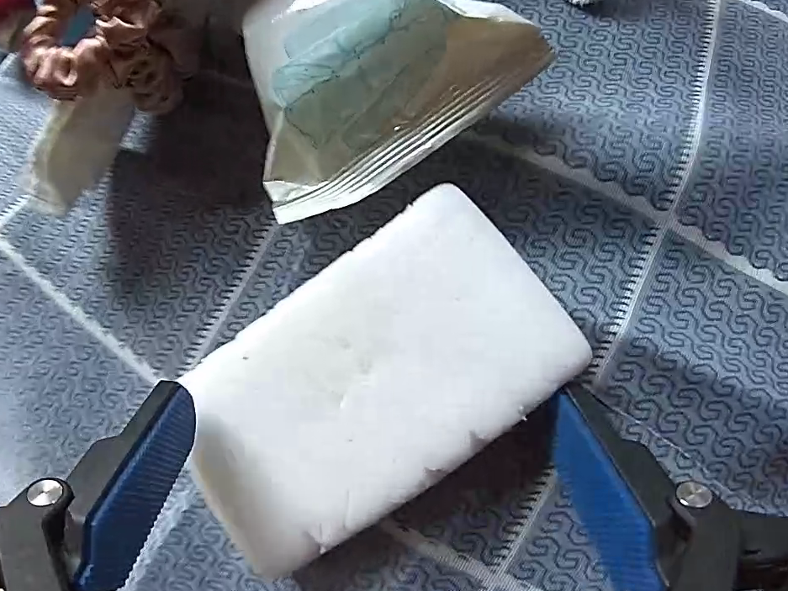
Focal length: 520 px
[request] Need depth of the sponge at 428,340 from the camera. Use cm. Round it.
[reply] Approximately 11 cm.
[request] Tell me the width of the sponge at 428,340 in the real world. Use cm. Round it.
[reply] Approximately 5 cm.
